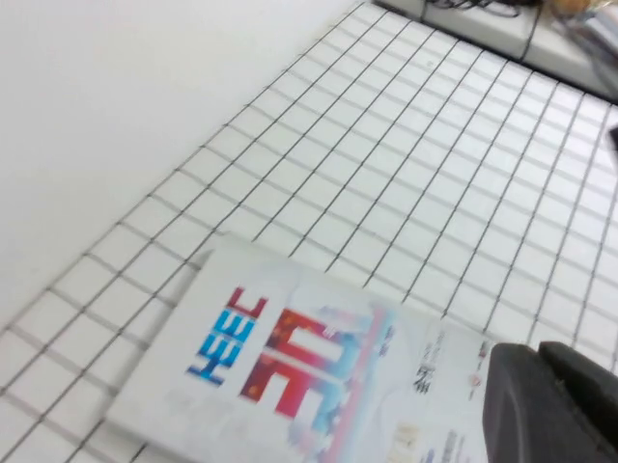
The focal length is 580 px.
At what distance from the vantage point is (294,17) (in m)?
0.808

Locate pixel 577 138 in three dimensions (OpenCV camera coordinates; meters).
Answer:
(0.391, -0.145, 0.844)

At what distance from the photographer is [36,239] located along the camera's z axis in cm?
53.1

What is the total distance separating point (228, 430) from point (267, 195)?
0.953ft

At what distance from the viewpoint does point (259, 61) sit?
77.0cm

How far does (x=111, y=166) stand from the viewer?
583mm

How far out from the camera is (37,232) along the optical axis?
529 millimetres

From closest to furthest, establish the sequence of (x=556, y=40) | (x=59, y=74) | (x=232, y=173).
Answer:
(x=59, y=74), (x=232, y=173), (x=556, y=40)

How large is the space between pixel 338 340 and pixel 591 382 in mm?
481

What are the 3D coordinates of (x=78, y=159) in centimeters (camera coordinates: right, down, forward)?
(-20.7, -7.3, 53.7)

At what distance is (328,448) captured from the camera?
19.81 inches

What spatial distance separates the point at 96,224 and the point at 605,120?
2.438ft

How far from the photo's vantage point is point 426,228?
695mm

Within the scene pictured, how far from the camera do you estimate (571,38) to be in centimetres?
92.8

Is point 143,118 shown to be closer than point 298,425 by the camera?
No

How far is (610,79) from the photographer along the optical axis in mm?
886

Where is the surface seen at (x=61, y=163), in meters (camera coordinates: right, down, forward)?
(-0.216, -0.067, 0.519)

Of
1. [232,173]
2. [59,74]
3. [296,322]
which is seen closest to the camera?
[59,74]

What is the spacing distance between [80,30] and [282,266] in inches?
11.58

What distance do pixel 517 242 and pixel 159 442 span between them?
1.495 ft

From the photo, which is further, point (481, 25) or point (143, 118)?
point (481, 25)

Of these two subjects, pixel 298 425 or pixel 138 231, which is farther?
pixel 138 231

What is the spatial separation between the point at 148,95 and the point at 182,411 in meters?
0.310
